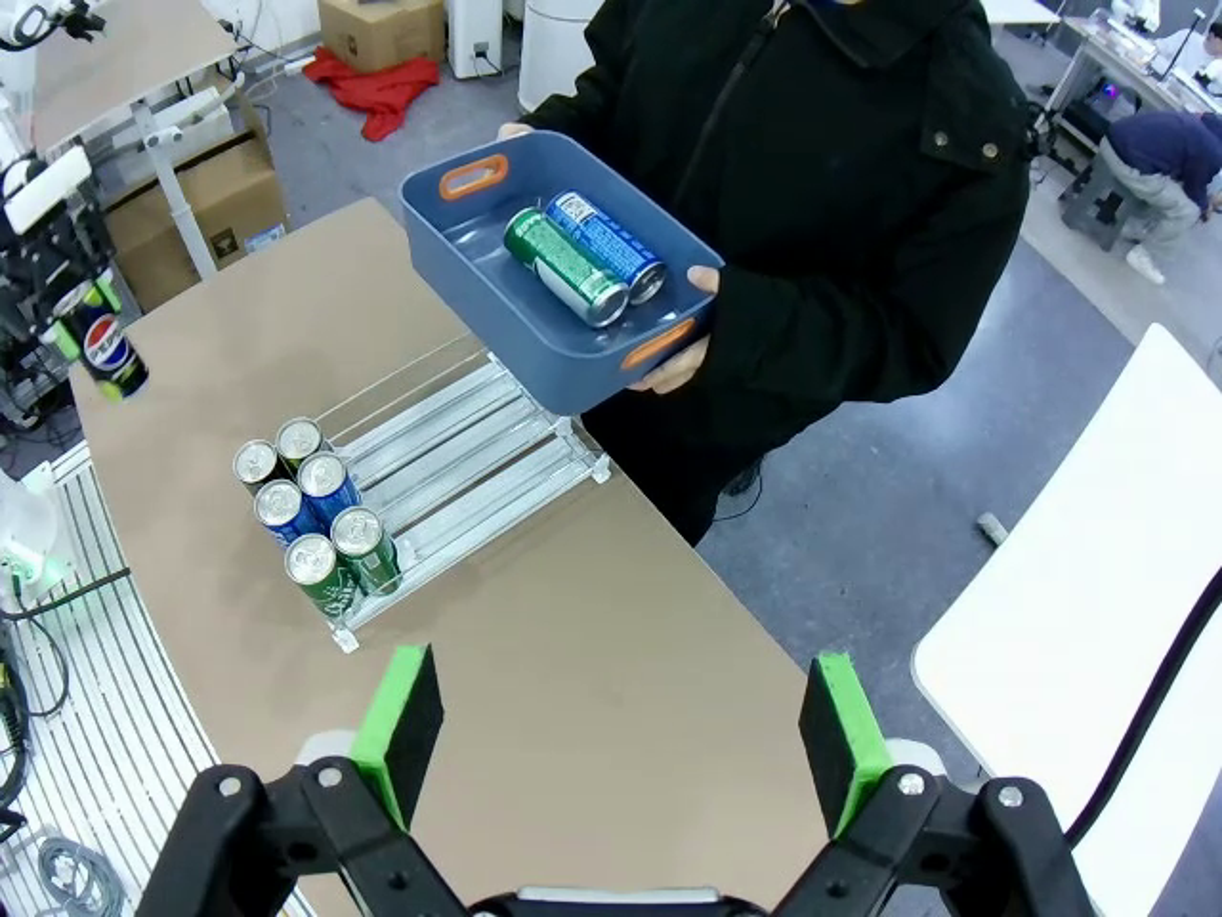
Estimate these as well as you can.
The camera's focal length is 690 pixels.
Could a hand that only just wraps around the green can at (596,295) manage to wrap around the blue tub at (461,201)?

No

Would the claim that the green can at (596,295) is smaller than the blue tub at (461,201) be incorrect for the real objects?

No

